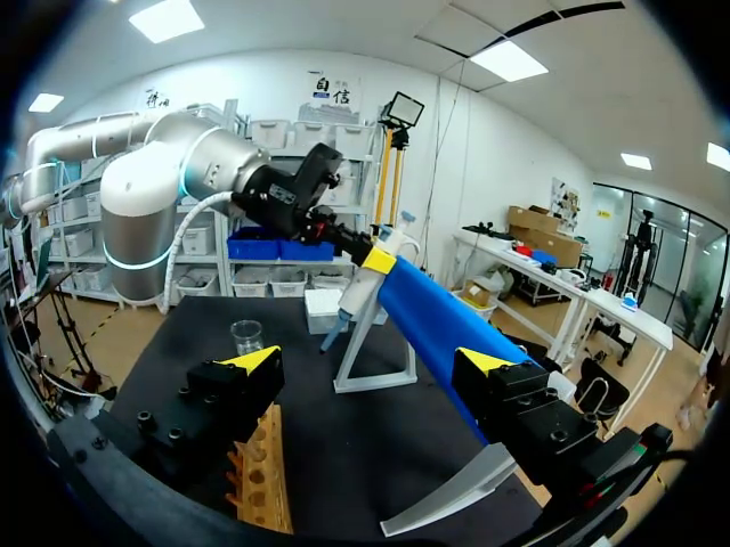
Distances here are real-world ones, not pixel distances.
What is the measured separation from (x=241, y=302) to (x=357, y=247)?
58.6 cm

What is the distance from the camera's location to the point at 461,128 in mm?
2366

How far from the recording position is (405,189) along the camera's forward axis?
2.423 metres

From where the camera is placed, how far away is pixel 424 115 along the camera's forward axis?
2.209 m

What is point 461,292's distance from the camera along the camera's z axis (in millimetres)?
2253

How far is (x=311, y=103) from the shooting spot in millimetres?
1893

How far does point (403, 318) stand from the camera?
271 millimetres

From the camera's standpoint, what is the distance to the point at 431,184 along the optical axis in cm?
249.1

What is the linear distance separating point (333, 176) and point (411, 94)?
2.586m

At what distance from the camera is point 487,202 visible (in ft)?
9.088

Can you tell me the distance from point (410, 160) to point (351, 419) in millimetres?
2456

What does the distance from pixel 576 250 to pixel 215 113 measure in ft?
14.214

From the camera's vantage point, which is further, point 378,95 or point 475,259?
point 475,259

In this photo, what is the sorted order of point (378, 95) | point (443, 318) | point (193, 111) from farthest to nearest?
1. point (378, 95)
2. point (193, 111)
3. point (443, 318)

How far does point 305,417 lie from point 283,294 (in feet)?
5.316

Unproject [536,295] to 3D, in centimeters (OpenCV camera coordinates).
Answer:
(211.0, 37.3, 250.1)

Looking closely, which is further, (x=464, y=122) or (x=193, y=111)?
(x=464, y=122)

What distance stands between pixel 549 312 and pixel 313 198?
127.93 inches

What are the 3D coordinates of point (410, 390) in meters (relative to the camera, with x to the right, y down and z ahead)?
(0.079, 0.243, 0.423)

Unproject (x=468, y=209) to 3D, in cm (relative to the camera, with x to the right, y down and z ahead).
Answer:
(120.4, -70.0, 272.0)

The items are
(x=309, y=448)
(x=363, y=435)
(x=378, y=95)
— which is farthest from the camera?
(x=378, y=95)

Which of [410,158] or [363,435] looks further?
[410,158]

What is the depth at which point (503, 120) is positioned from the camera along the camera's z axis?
2453mm
